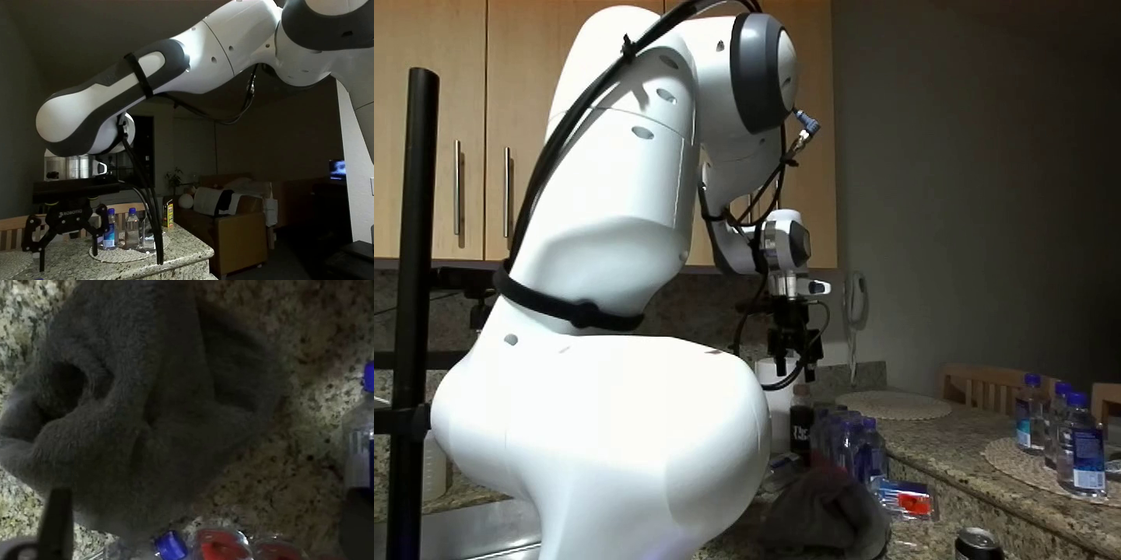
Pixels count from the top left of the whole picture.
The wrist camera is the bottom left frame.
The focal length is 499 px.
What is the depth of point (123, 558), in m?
0.524
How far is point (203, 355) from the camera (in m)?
0.429
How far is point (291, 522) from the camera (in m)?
0.529
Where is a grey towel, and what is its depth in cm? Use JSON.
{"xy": [128, 398], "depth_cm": 33.9}
